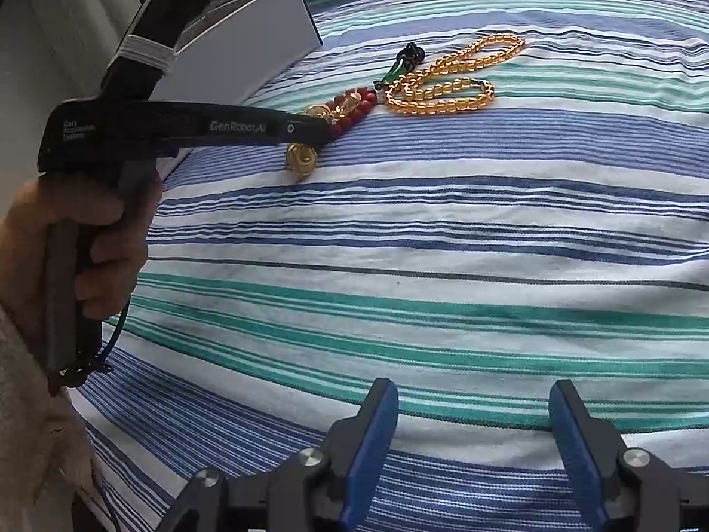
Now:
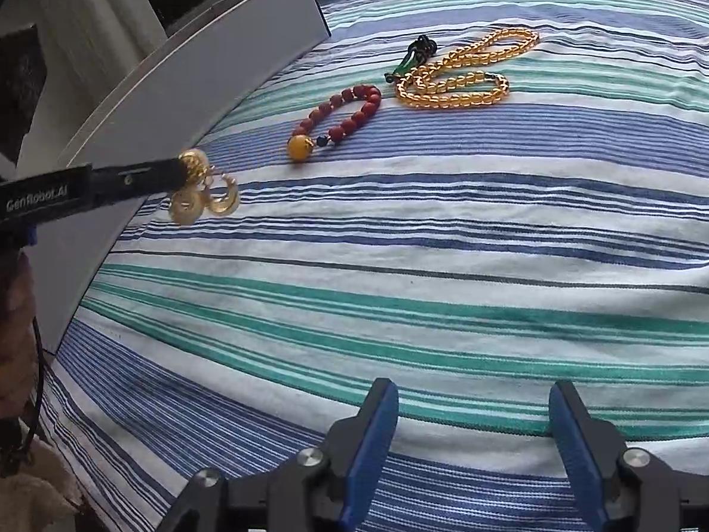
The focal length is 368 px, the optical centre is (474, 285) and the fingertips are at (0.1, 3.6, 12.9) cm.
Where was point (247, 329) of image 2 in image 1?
[242, 330]
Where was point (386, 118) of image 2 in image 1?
[375, 125]
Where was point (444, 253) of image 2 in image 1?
[430, 254]
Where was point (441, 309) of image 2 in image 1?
[426, 308]
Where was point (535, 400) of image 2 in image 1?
[517, 393]
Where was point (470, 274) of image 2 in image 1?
[455, 274]
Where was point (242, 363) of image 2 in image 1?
[237, 364]
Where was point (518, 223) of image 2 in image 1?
[500, 223]
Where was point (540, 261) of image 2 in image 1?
[523, 260]
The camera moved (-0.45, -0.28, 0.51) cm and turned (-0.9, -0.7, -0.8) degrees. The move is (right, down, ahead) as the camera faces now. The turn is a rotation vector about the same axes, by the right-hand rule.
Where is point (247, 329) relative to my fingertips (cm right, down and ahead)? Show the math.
In image 1: (242, 330)
Lens distortion: too large to triangulate
Depth ~ 15.4 cm
Right of the camera ~ -11.1 cm
Down from the camera ~ 2.2 cm
Offset = (right, down, depth) - fingertips = (-11.1, 2.2, 15.4) - (0.1, 3.6, 12.9) = (-11.2, -1.4, 2.5) cm
Between the fingers? no
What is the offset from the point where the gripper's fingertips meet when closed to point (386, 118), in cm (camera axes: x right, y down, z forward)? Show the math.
In image 1: (375, 125)
Lens distortion: too large to triangulate
Depth ~ 21.6 cm
Right of the camera ~ -5.7 cm
Down from the camera ~ -10.8 cm
Offset = (right, down, depth) - fingertips = (-5.7, -10.8, 21.6) - (0.1, 3.6, 12.9) = (-5.8, -14.4, 8.7) cm
Between the fingers? no
